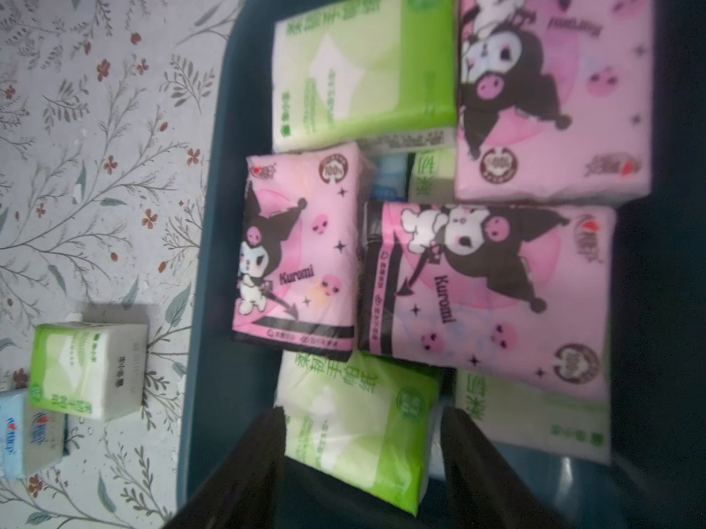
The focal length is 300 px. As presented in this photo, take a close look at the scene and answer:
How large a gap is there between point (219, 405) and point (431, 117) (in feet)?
0.42

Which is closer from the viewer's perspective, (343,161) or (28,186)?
(343,161)

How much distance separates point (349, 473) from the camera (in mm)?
126

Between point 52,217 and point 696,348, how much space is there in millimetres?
394

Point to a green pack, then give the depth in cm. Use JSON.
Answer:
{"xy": [354, 440], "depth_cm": 12.7}

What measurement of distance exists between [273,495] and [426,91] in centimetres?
12.6

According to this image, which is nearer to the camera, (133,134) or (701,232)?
(701,232)

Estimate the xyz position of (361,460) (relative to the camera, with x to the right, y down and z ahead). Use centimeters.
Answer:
(0.4, 7.6, 12.5)

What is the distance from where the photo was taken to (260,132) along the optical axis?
0.417ft

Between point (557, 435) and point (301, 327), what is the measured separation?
0.10 metres

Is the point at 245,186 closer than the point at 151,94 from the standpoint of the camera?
Yes

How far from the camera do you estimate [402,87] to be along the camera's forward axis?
10.0 centimetres

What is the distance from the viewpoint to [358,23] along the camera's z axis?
10.6 centimetres

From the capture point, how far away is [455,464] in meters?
0.09

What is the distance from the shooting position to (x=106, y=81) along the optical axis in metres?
0.25

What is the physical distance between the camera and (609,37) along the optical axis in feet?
0.27

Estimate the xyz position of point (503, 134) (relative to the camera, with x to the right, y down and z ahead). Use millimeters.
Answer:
(47, -38, 90)

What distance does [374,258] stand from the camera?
0.10m
